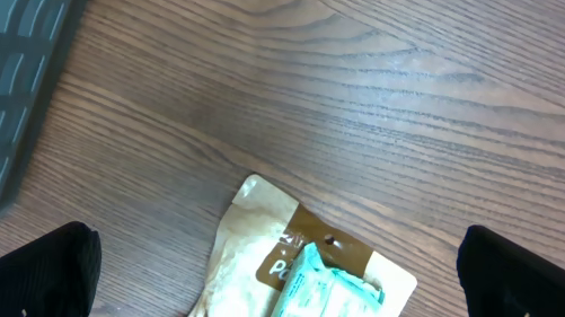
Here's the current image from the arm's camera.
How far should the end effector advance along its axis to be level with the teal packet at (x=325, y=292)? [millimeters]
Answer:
99 millimeters more.
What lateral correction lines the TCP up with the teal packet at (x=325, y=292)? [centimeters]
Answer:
Roughly 3.7 centimeters to the right for the teal packet at (x=325, y=292).
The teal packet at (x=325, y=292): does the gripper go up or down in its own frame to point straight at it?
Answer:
To aim directly at the teal packet at (x=325, y=292), the end effector must shift, in its own frame, down.
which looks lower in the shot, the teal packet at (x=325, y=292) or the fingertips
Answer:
The teal packet at (x=325, y=292) is lower in the shot.
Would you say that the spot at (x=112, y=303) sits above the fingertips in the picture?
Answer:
No.
